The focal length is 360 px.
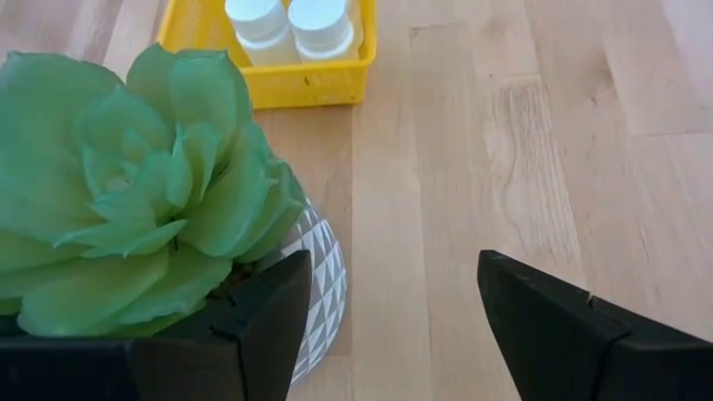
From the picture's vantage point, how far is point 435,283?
0.223m

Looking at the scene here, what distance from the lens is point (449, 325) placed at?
213 millimetres

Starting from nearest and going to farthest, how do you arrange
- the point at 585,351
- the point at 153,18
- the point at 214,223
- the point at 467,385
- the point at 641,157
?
the point at 585,351 → the point at 214,223 → the point at 467,385 → the point at 641,157 → the point at 153,18

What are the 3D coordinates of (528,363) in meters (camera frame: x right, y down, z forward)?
(0.038, 0.036, 0.079)

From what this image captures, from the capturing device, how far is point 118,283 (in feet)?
0.255

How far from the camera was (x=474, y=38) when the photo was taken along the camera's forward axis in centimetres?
28.4

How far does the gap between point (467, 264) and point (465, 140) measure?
87 millimetres

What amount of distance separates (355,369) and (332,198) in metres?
0.109

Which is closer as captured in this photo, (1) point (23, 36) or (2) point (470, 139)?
(2) point (470, 139)

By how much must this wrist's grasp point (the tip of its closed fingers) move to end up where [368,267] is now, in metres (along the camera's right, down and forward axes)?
(-0.004, 0.023, 0.122)

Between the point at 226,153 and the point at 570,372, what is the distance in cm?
8.7

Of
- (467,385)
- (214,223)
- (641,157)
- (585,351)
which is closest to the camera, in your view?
(585,351)

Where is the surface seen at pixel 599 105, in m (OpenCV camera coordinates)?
(0.168, -0.068, 0.249)

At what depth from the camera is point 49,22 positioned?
0.362 metres

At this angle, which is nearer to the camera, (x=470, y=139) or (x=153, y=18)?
(x=470, y=139)

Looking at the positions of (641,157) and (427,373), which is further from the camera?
(641,157)

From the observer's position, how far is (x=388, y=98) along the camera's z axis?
275 mm

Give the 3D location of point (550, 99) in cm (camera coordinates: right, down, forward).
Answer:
(13.7, -7.4, 25.6)

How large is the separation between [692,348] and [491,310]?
5.2 centimetres

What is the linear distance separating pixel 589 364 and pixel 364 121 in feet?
0.753

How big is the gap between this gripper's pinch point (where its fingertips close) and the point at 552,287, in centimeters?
4.5

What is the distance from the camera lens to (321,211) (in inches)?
9.78

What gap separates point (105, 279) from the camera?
0.078 meters

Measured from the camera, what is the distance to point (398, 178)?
0.250 m

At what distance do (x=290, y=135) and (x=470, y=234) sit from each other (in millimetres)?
149

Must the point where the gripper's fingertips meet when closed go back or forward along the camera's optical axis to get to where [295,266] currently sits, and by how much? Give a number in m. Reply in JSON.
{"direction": "back", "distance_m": 0.017}

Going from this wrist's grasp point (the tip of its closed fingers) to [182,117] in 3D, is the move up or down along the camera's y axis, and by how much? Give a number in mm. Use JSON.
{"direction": "up", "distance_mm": 40}
